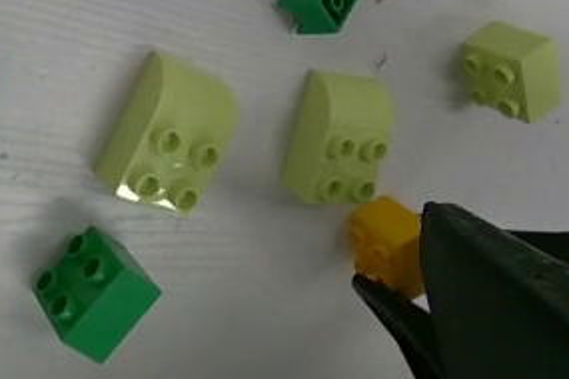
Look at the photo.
**If the photo were rotated 90 degrees clockwise, which would be further left: the orange-yellow brick @ <382, 224> or the small pale yellow-green brick @ <508, 62>?**
the orange-yellow brick

**With left and right reversed by mistake, which of the orange-yellow brick @ <382, 224> or the small pale yellow-green brick @ <508, 62> would be picked as 'the one on the right'?**
the orange-yellow brick

**From the camera's view, to catch the orange-yellow brick @ <382, 224> before it topples sideways into the small pale yellow-green brick @ <508, 62>, put the support on its left or right side?**
right

